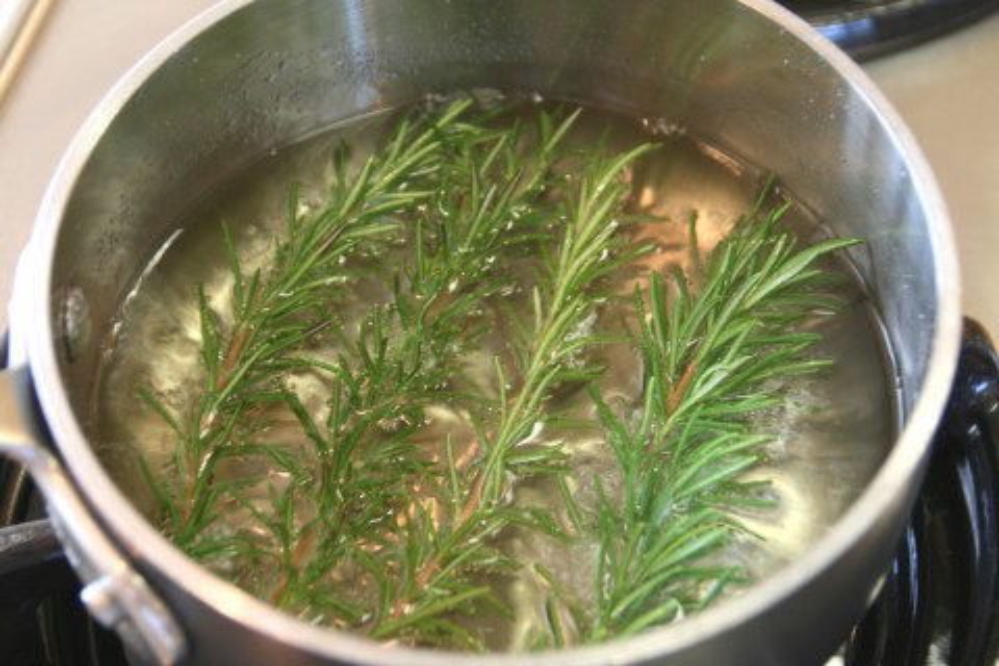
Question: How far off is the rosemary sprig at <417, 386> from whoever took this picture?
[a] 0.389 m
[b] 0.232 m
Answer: [a] 0.389 m

